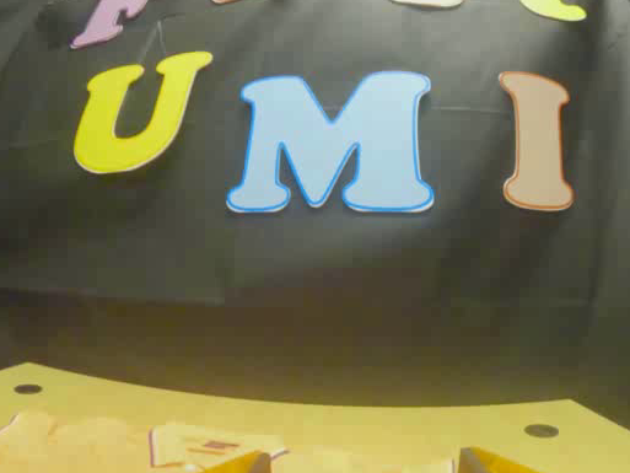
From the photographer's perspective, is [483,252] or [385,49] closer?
[483,252]

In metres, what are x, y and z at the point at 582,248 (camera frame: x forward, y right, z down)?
(0.591, 0.479, 0.010)

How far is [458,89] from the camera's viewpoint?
65.5 cm

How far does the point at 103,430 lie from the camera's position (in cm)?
37.3

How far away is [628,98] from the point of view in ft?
1.908

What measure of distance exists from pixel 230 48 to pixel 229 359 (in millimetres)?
697

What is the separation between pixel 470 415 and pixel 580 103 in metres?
0.706

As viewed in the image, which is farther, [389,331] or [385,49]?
[385,49]

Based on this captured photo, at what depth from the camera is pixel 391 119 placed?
653 mm

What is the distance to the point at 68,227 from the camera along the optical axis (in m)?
0.684

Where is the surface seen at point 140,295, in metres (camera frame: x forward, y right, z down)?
(0.652, -0.317, 0.109)

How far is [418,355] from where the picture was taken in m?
0.600

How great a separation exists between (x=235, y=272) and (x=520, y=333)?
1.643 feet

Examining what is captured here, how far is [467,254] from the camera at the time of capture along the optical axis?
60.6 centimetres

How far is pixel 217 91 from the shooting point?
0.714m

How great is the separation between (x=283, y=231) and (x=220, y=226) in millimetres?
111

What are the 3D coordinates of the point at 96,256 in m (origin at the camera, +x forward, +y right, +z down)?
(0.672, -0.422, 0.028)

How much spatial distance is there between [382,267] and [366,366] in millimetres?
188

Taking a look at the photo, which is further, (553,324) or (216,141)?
(216,141)

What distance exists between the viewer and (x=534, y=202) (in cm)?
60.2

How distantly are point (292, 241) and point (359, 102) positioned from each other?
0.306 meters
